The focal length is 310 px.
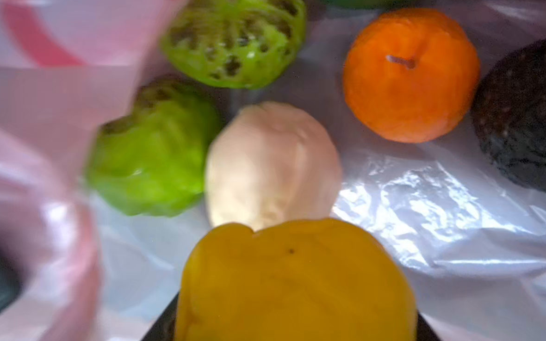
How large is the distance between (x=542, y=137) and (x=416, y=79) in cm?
4.9

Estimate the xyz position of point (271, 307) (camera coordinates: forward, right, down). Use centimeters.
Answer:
(7.0, 0.0, 2.6)

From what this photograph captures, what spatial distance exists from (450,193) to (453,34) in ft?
0.268

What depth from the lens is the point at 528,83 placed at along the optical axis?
11.2 cm

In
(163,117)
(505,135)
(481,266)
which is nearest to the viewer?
(505,135)

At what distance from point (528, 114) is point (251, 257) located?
114 millimetres

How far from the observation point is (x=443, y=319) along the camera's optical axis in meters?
0.186

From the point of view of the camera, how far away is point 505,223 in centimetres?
16.4

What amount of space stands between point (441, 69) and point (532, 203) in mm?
90

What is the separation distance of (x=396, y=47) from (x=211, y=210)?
111mm

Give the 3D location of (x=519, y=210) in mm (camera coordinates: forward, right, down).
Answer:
(160, 128, 19)

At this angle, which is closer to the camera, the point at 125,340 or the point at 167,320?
the point at 167,320

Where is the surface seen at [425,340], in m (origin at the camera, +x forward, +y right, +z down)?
(0.074, 0.034, 0.035)

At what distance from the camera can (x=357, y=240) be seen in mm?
78

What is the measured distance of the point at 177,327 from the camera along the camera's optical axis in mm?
76

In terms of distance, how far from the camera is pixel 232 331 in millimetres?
69

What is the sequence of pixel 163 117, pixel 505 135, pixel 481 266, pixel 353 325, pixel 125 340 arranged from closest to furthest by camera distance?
pixel 353 325 → pixel 505 135 → pixel 163 117 → pixel 481 266 → pixel 125 340

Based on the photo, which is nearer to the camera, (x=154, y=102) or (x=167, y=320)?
(x=167, y=320)

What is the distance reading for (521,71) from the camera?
115 mm

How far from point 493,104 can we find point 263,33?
0.100 m

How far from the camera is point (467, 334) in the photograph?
18.3cm

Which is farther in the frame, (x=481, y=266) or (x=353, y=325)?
(x=481, y=266)

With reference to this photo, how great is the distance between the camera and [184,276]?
0.260ft
